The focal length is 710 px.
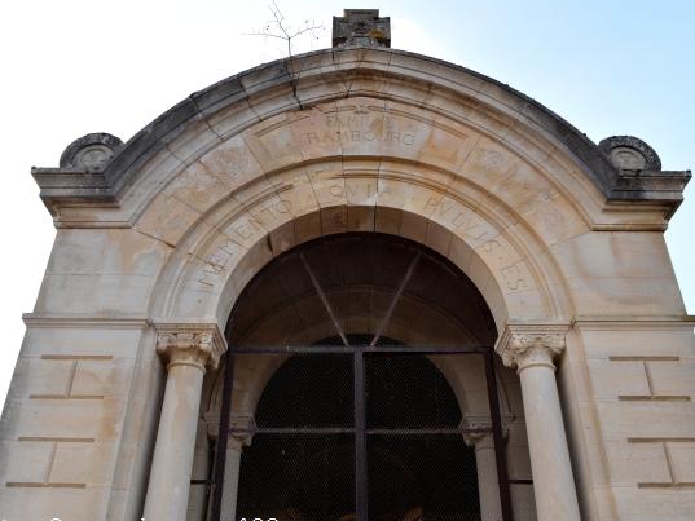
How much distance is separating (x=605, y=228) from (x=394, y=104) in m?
3.36

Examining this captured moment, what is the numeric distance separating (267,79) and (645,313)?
575cm

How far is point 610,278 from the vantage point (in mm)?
8450

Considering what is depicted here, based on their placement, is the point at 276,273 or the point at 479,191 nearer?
the point at 479,191

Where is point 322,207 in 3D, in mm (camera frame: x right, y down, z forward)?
(-327, -708, 9409)

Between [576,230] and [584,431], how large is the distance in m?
2.59

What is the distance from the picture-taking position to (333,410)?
1487cm

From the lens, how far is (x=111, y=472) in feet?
23.6

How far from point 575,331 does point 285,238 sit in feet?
12.9

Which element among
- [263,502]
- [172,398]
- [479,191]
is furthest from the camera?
[263,502]

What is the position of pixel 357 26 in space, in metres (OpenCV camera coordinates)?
(0.16, -3.62, 10.91)

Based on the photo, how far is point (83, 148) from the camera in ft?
31.0

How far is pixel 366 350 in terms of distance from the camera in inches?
372

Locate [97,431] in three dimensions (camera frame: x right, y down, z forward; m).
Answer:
(-2.62, 1.79, 7.46)

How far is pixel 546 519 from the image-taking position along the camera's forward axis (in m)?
7.18

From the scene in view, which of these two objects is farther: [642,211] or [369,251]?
[369,251]

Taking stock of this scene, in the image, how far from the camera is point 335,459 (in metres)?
16.7

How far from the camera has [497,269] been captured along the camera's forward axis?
28.9 ft

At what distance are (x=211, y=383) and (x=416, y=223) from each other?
13.4 feet

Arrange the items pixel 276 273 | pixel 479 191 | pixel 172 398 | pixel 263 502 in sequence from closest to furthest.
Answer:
pixel 172 398 < pixel 479 191 < pixel 276 273 < pixel 263 502

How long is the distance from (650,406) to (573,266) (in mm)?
1873

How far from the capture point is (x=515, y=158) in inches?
370

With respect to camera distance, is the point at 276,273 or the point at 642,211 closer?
the point at 642,211
